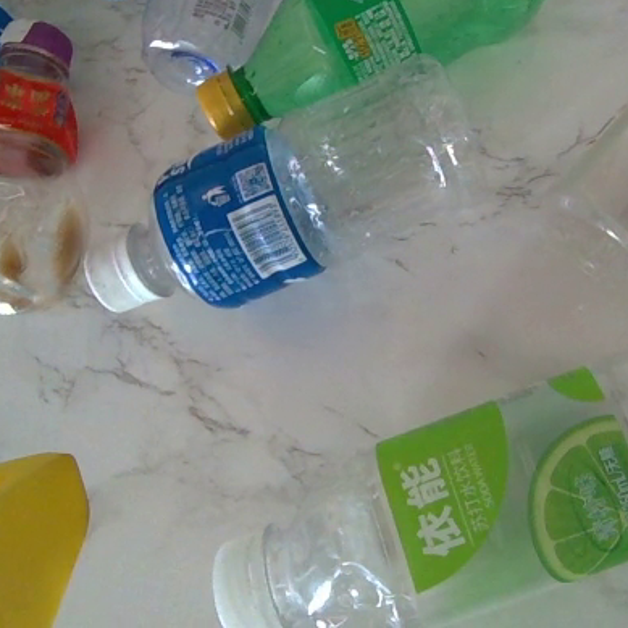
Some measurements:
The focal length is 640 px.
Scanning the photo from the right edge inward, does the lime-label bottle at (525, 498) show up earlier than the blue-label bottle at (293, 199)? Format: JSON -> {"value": "yes"}
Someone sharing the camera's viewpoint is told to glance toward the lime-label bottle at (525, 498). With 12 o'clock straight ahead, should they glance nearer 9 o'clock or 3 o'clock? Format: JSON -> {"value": "3 o'clock"}
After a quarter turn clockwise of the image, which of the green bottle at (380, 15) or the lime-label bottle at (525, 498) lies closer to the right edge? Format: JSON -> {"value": "the green bottle"}
